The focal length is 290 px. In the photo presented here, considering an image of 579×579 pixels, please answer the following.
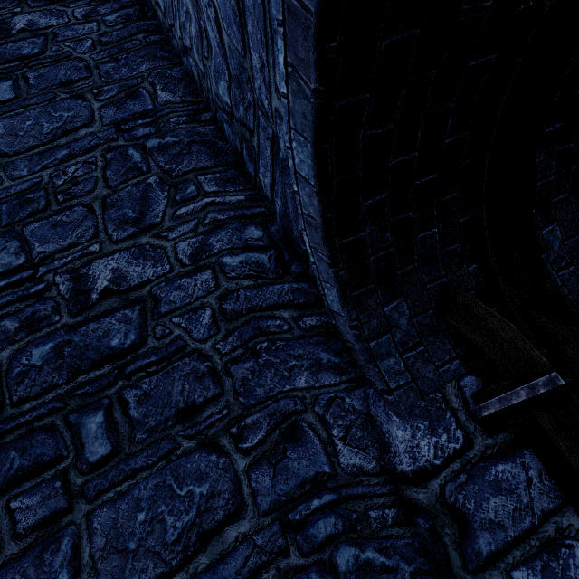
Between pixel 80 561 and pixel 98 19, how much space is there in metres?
5.09

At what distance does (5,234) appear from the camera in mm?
2334

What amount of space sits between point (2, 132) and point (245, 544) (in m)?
3.96

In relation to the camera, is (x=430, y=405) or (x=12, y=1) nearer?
(x=430, y=405)

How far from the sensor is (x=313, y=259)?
186 cm

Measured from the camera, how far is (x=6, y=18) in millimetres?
3320

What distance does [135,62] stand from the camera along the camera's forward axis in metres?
3.11

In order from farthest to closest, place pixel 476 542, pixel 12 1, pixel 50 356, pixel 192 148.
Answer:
pixel 12 1, pixel 192 148, pixel 50 356, pixel 476 542

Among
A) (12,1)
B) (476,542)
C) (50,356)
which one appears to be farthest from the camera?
(12,1)

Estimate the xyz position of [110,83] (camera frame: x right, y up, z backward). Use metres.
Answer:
(-1.85, 2.13, -3.00)

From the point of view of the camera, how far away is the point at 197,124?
279cm

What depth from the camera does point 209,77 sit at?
2.55m

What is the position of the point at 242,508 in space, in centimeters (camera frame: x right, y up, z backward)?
(-28, -132, -174)

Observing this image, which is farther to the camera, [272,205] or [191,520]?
[272,205]

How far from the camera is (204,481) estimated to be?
178cm

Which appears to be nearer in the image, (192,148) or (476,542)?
(476,542)

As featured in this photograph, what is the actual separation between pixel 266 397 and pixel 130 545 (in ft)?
3.58

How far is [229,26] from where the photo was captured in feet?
5.76

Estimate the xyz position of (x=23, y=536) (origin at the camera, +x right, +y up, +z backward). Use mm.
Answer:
(-1522, -1409, -1654)

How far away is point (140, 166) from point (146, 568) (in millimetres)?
2919

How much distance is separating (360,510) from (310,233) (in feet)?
5.54

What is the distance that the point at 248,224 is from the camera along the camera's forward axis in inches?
95.1

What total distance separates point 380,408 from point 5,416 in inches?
95.0
